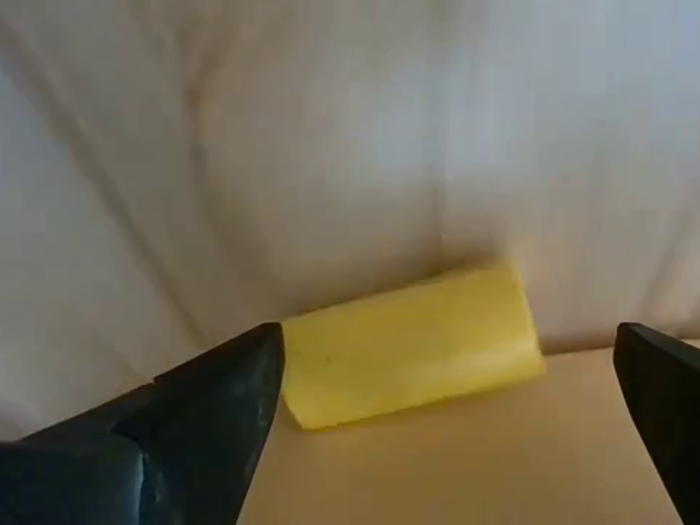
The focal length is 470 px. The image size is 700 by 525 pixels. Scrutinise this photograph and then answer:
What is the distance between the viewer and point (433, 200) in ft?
0.361

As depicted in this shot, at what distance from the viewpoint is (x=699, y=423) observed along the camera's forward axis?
7.4 cm

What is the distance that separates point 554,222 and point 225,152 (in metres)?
0.079

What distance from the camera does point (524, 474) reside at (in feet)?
0.336

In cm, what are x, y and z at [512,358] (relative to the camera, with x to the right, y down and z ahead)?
(4.0, 2.4, 11.3)

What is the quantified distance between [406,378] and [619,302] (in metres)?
0.073

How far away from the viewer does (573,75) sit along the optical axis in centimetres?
8.9

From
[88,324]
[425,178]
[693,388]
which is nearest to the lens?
[693,388]

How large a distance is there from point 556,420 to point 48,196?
12.6 centimetres

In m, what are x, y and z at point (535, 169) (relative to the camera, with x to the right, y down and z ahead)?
(0.042, -0.021, 0.104)

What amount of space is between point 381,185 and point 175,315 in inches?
2.76

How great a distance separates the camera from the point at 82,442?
2.41 inches

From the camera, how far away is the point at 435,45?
85mm

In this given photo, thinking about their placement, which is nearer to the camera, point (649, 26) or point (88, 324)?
point (649, 26)

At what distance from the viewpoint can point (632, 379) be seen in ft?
0.308

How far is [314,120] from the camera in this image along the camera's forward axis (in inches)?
3.77

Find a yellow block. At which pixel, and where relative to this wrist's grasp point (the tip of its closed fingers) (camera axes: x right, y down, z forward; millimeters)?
(410, 346), offset (-8, 1, 8)

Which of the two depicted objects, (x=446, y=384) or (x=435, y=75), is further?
(x=446, y=384)
